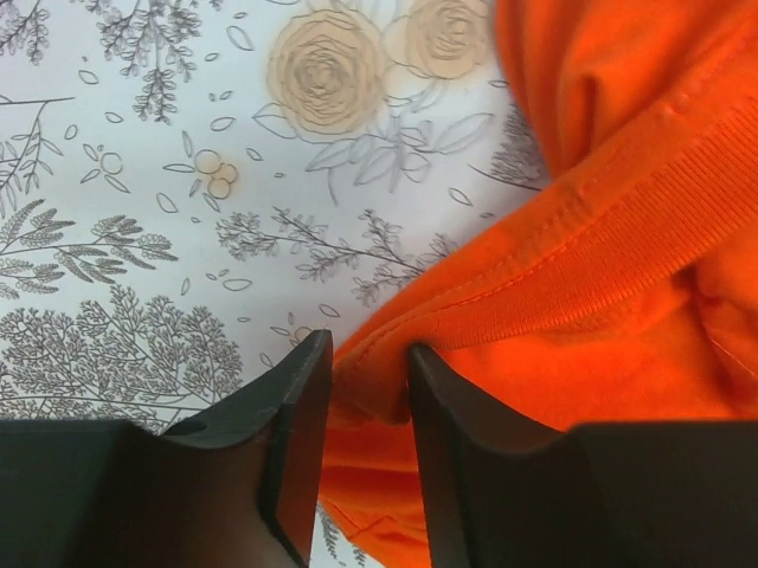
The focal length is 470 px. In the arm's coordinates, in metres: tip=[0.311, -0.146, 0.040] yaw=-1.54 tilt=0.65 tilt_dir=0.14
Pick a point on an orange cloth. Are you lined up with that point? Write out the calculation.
Orange cloth: at (604, 304)
Where the gripper would land if lowered straight down: (365, 344)
Error right in the image ≈ 0.066 m
Error up in the image ≈ 0.020 m
Image right, in the arm's axes = (cos(yaw), sin(yaw)) = (cos(-1.54), sin(-1.54)) = (0.031, -1.000)
Image up, in the arm's axes = (-sin(yaw), cos(yaw)) = (1.000, 0.031)
Move = error right × image right + error up × image up = 0.066 × (0.031, -1.000) + 0.020 × (1.000, 0.031) = (0.022, -0.065) m
Target = tip + move = (0.311, -0.146) + (0.022, -0.065) = (0.333, -0.211) m
Length of the move = √(0.022² + (-0.065)²) = 0.069 m
Lined up (within 0.02 m)? 0.069 ≥ 0.02, so no
